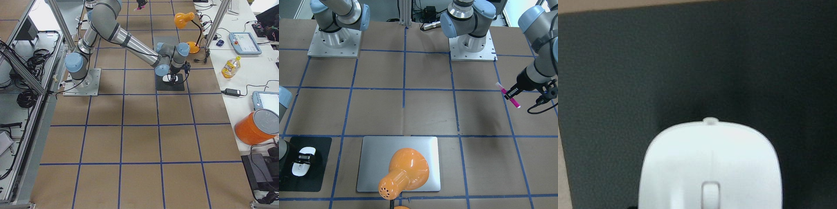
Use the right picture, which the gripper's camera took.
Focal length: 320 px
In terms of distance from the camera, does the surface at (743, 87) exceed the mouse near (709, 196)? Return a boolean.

True

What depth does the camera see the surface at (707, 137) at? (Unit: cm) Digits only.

13.3

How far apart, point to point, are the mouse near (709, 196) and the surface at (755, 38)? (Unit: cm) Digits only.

7.4

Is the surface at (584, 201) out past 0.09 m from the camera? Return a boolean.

True

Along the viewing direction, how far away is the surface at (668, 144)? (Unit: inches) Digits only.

5.2

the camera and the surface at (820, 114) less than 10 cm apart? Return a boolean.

False

